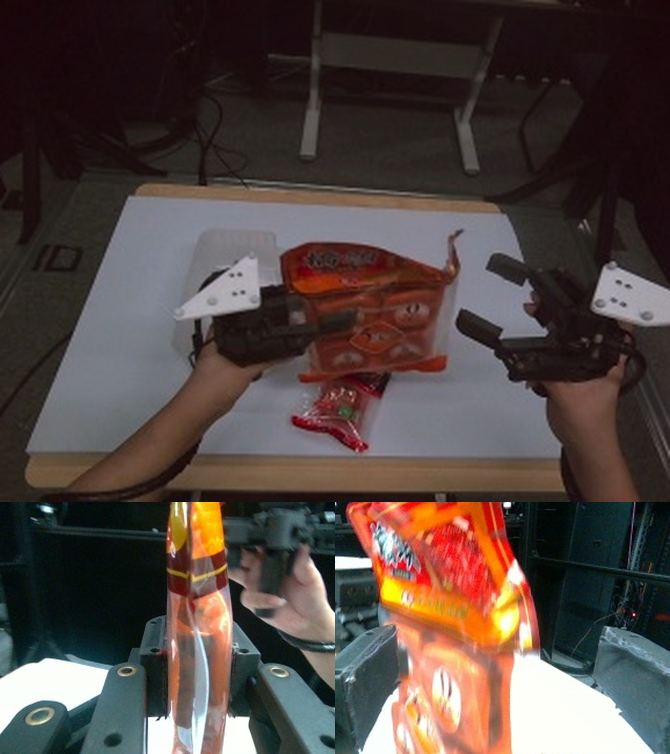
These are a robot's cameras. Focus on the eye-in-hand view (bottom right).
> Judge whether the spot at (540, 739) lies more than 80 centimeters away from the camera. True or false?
False
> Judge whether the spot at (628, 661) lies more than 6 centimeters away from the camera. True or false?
True
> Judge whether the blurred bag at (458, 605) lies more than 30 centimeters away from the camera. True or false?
False
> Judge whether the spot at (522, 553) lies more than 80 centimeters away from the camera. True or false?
True
